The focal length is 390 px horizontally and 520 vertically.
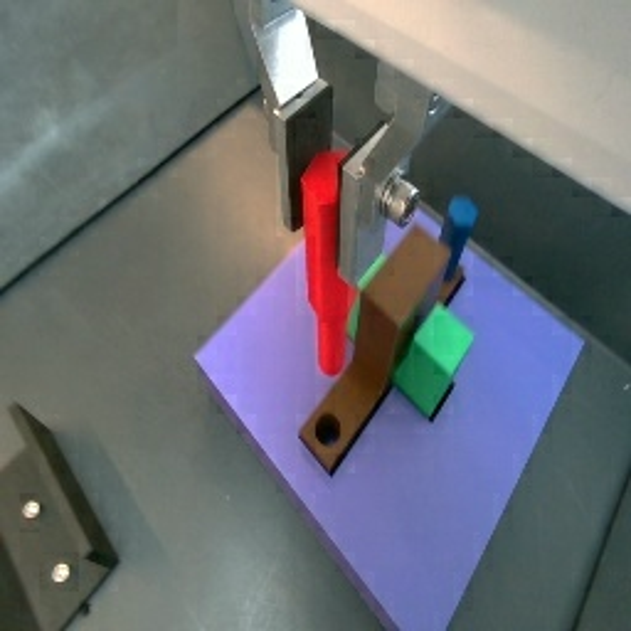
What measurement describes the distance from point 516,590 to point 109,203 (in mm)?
502

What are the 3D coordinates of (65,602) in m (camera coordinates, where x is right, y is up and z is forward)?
(-0.182, -0.162, 0.285)

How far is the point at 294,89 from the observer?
0.423 ft

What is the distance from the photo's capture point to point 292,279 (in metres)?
0.347

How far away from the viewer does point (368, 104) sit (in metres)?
0.463

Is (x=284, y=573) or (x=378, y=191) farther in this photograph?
(x=284, y=573)

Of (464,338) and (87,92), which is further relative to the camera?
(87,92)

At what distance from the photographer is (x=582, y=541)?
12.02 inches

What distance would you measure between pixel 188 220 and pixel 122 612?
29.9 centimetres

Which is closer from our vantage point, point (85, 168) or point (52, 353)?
point (52, 353)

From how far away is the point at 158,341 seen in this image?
38.4 cm

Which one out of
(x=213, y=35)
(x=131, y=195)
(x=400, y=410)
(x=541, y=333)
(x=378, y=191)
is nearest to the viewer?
(x=378, y=191)

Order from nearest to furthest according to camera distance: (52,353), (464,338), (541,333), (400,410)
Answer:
(464,338), (400,410), (541,333), (52,353)

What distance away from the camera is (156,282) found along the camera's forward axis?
414mm

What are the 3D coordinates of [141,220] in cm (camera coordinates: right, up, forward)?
(-19.6, 8.3, 45.0)

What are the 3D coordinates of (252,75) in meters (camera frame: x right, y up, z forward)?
(-0.079, 0.254, 0.540)

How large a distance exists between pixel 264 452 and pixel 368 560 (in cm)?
9.1

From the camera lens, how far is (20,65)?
0.411m

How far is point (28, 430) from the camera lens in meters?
0.297

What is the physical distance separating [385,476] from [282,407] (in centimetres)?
8.5

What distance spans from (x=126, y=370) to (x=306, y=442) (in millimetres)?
200

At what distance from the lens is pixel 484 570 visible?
29.7 cm

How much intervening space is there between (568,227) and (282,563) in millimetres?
347
